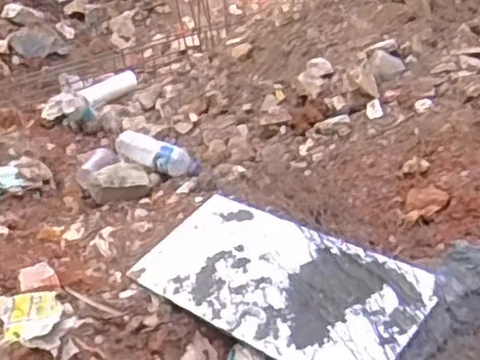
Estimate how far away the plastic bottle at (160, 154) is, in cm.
162.2
